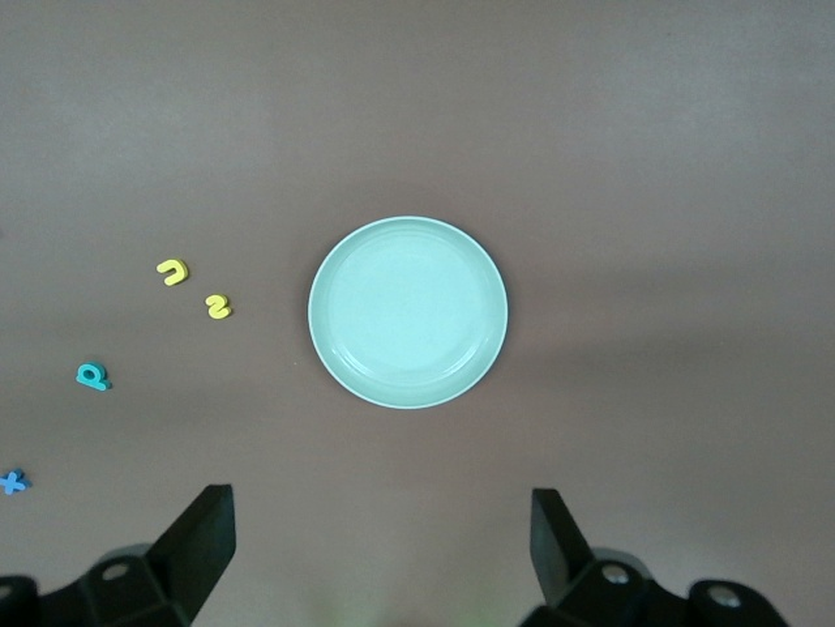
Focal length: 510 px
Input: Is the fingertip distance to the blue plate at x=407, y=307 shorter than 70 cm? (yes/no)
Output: yes
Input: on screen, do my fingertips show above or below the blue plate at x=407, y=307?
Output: below
